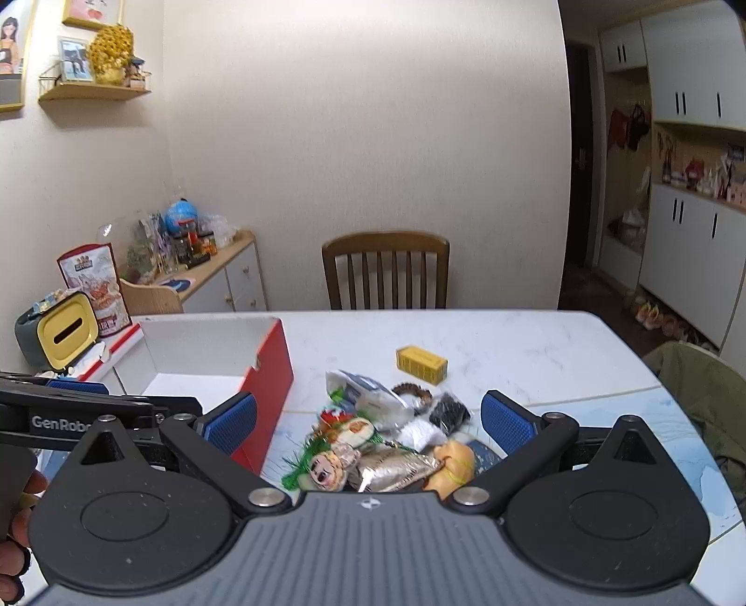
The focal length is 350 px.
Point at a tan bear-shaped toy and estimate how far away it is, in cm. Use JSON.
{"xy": [457, 457], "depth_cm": 32.1}
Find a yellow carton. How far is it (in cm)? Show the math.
Pixel: (428, 367)
Endpoints: (396, 353), (446, 374)
Size in pixels = sqrt((446 - 396)**2 + (374 - 353)**2) = 54 px
Physical size ~ 8.2 cm
Depth = focal length * physical size / size in pixels = 350 * 8.2 / 54 = 53.1 cm
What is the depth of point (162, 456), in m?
0.074
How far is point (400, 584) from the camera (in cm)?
3.7
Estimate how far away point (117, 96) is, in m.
0.753
